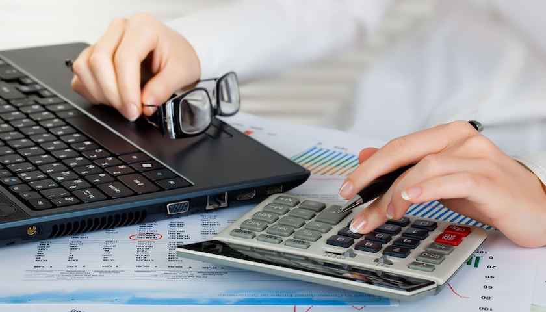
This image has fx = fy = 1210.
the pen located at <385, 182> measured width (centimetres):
1
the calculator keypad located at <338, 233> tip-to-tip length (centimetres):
14
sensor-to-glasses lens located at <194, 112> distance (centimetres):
94
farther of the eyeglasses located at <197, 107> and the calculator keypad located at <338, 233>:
eyeglasses
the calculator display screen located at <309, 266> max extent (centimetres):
16
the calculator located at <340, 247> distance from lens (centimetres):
76
